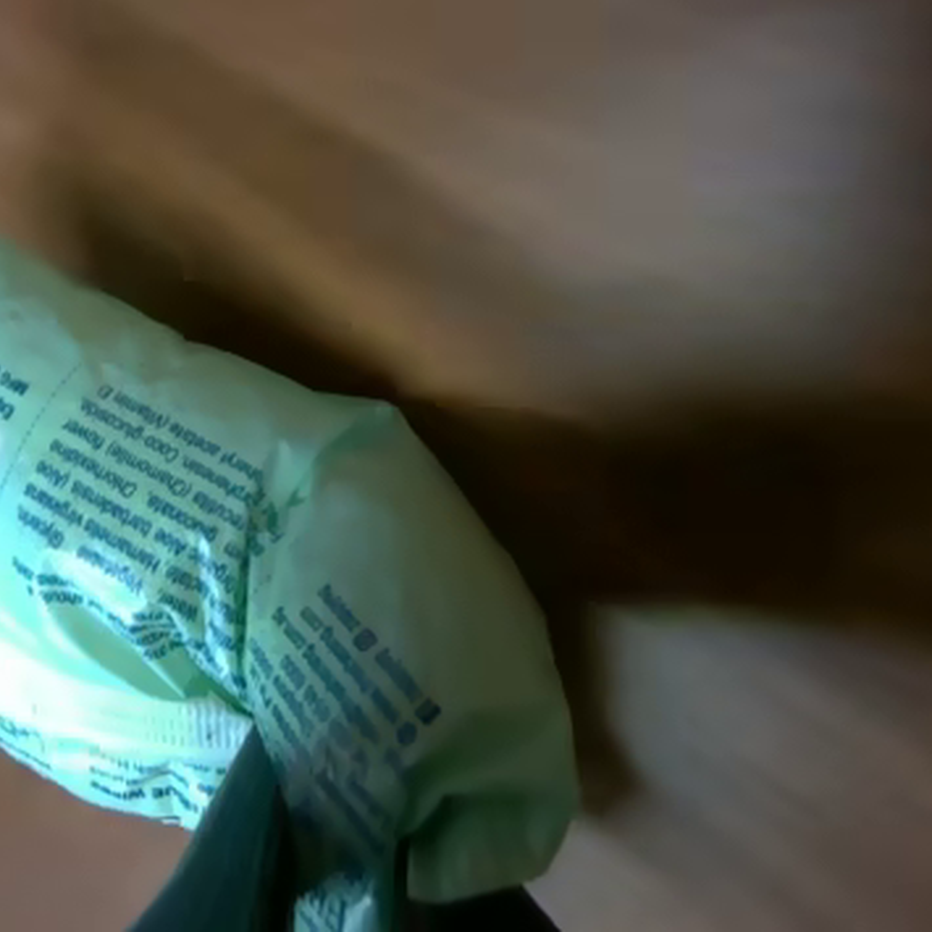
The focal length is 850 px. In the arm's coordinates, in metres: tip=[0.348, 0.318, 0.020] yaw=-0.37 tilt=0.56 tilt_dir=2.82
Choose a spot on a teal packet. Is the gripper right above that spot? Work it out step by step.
Teal packet: pixel (203, 560)
Going straight down, the gripper lands at: (444, 647)
Offset right in the picture ≈ -0.014 m
Offset up in the picture ≈ 0.025 m
Picture right, in the arm's axes = (cos(yaw), sin(yaw)) = (cos(-0.37), sin(-0.37)) = (0.932, -0.362)
Picture up, in the arm's axes = (-sin(yaw), cos(yaw)) = (0.362, 0.932)
Move = offset right * picture right + offset up * picture up = -0.014 * (0.932, -0.362) + 0.025 * (0.362, 0.932) = (-0.004, 0.028) m
Goal = tip + move = (0.348, 0.318) + (-0.004, 0.028) = (0.344, 0.346) m
Distance to move = sqrt((-0.004)^2 + 0.028^2) = 0.028 m
Lined up (within 0.02 m)? 0.028 >= 0.02, so no
